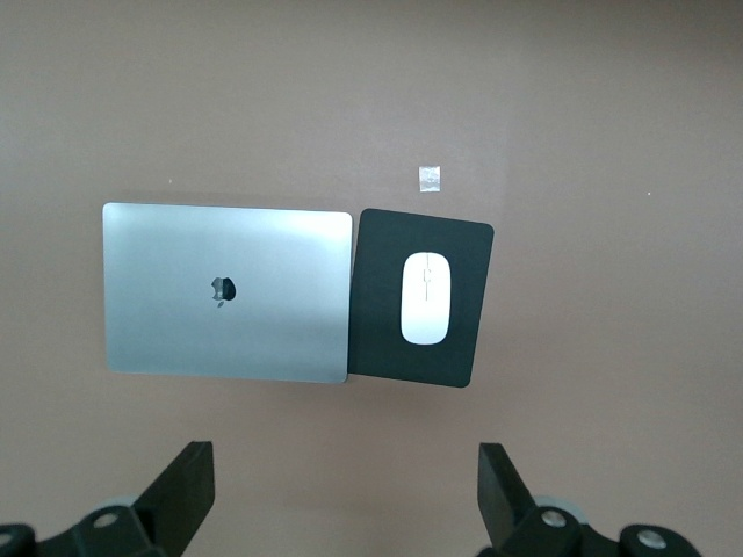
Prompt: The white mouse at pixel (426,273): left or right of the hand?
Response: right

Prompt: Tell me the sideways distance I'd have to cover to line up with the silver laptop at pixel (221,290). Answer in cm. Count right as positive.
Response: -18

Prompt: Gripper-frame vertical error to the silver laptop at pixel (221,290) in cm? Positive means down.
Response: -2

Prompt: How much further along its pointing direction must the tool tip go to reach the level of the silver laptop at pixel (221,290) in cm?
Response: 38

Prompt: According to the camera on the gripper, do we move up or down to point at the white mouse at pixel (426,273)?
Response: up

